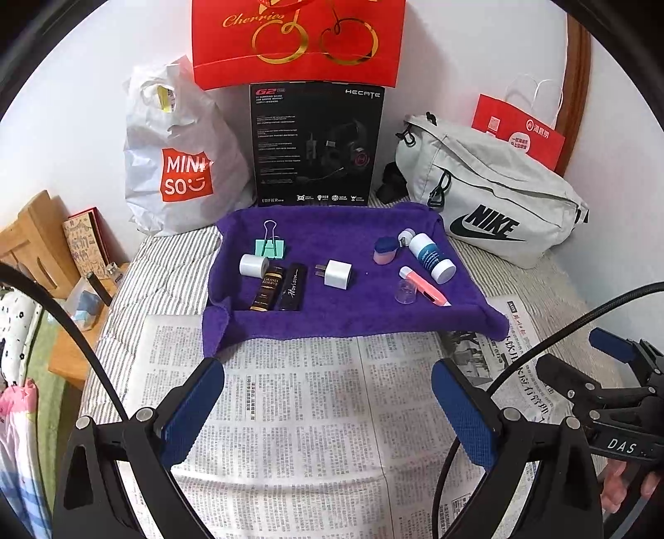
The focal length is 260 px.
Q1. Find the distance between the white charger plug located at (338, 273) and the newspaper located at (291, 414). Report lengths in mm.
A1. Close to 169 millimetres.

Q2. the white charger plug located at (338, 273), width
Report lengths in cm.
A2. It's about 3.2 centimetres across.

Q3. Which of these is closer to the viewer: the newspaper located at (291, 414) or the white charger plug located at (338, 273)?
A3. Pretty sure it's the newspaper.

